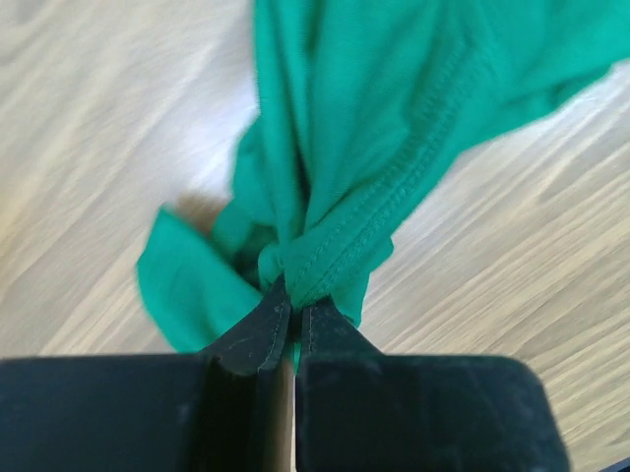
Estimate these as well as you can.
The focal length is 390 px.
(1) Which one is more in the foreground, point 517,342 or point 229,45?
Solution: point 229,45
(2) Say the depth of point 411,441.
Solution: about 3.2cm
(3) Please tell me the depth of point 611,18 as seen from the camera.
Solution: about 14.2cm
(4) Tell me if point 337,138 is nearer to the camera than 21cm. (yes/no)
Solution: yes
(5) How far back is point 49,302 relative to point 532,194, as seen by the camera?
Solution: about 3.8cm
